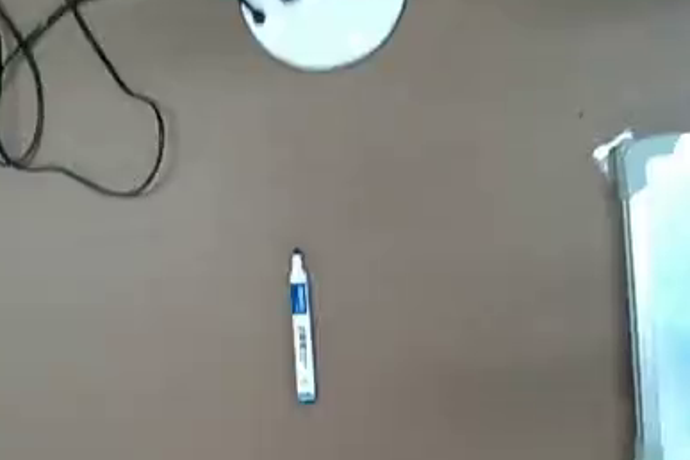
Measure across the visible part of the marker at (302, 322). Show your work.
Actual span ≈ 13.4 cm
Endpoints: (298, 250), (307, 403)
Span in the image = √((307 - 298)² + (403 - 250)²) = 153 px
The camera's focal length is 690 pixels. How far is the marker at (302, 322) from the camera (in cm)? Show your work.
Distance = focal length · actual span / span in the image = 690 · 13.4 / 153 = 60.4 cm
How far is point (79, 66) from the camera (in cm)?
61.1
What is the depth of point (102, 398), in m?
0.64
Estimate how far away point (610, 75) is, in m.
0.56
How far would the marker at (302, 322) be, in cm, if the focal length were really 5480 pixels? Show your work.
Distance = focal length · actual span / span in the image = 5480 · 13.4 / 153 = 479.9 cm
